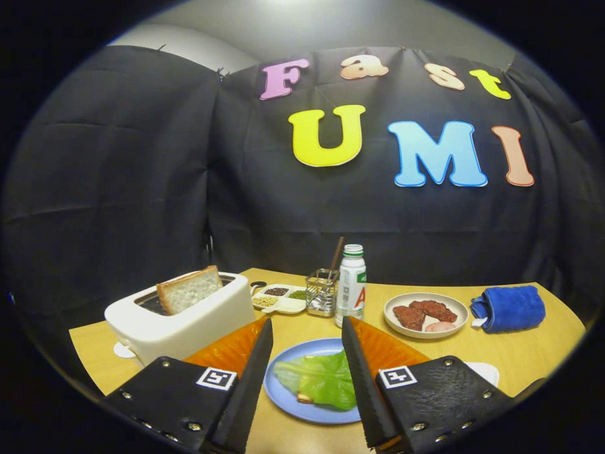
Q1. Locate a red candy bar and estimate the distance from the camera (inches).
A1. The camera can't see the red candy bar from here.

